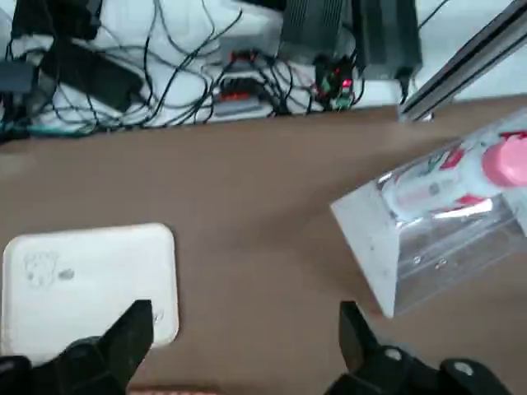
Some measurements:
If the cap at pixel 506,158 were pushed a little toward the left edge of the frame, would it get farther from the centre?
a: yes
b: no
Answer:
b
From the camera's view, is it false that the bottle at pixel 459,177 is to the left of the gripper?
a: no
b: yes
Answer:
b
